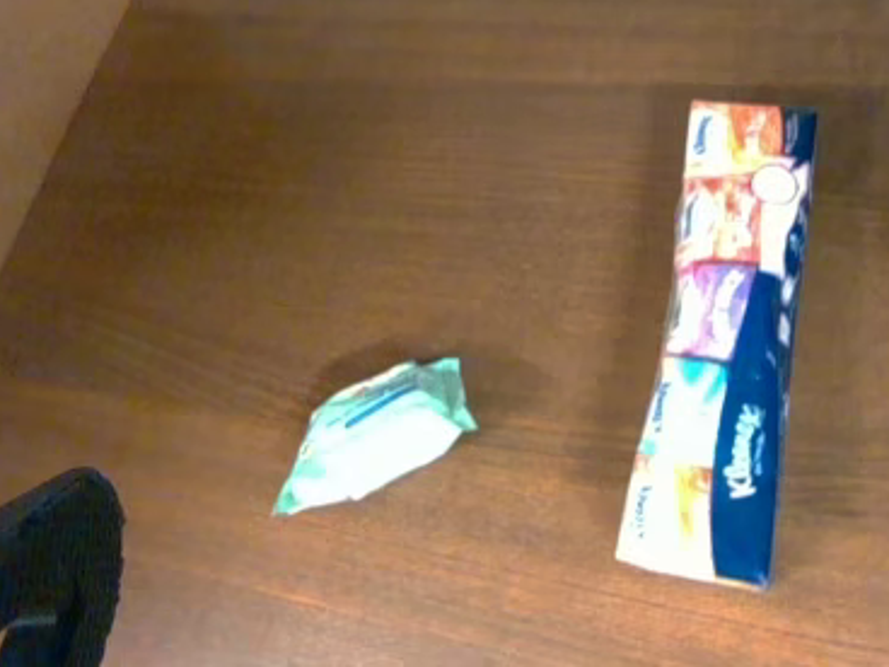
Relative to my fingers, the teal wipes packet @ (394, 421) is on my left.
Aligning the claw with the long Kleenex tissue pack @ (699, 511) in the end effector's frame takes 68 mm to the right and 217 mm down.
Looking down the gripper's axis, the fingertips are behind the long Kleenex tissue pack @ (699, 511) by 214 mm.
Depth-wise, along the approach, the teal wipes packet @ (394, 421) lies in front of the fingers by 286 mm.
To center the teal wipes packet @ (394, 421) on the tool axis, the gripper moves 95 mm to the left and 222 mm down.
